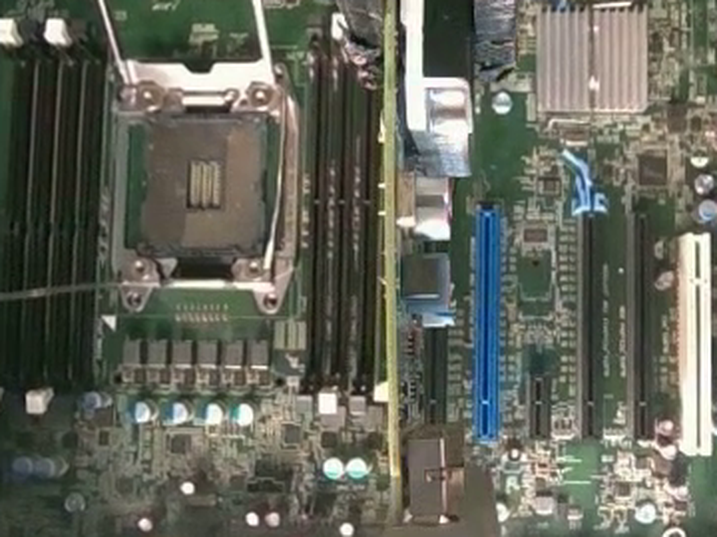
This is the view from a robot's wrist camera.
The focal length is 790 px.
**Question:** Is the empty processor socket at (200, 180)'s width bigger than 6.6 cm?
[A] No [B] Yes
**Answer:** [A]

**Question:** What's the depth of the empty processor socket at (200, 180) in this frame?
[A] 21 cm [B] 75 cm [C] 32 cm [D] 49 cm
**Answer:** [C]

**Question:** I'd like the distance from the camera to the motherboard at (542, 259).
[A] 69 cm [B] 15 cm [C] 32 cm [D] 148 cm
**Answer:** [C]

